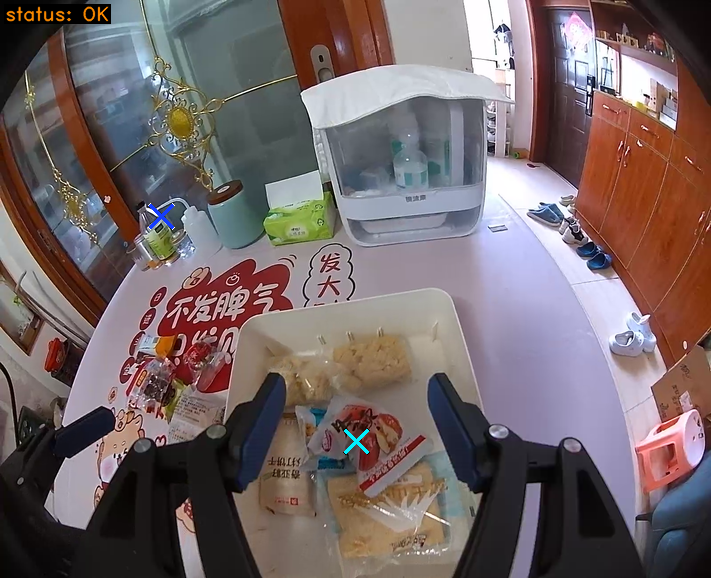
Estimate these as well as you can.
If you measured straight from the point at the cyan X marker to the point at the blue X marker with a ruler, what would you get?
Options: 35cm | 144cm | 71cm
71cm
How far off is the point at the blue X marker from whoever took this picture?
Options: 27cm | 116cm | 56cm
56cm
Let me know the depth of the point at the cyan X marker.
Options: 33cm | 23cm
23cm
